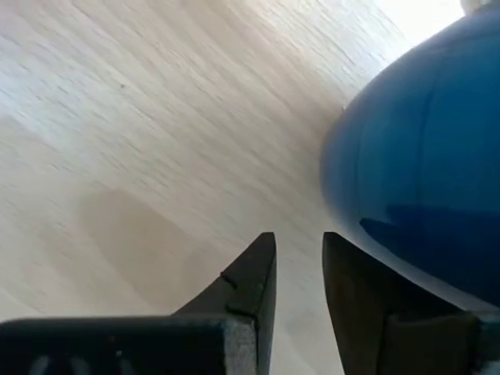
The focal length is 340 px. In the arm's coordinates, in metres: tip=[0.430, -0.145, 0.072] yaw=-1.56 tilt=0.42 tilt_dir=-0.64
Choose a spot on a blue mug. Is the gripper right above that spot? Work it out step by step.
Blue mug: pixel (458, 160)
Where the gripper would land: (275, 232)
Offset right in the picture ≈ 0.010 m
Offset up in the picture ≈ 0.025 m
Picture right, in the arm's axes = (cos(yaw), sin(yaw)) = (cos(-1.56), sin(-1.56)) = (0.011, -1.000)
Picture up, in the arm's axes = (-sin(yaw), cos(yaw)) = (1.000, 0.011)
Move = offset right * picture right + offset up * picture up = 0.010 * (0.011, -1.000) + 0.025 * (1.000, 0.011) = (0.025, -0.010) m
New position = tip + move = (0.430, -0.145) + (0.025, -0.010) = (0.455, -0.155) m
Length of the move = sqrt(0.025^2 + (-0.010)^2) = 0.027 m
Lined up (within 0.02 m)? 0.027 >= 0.02, so no
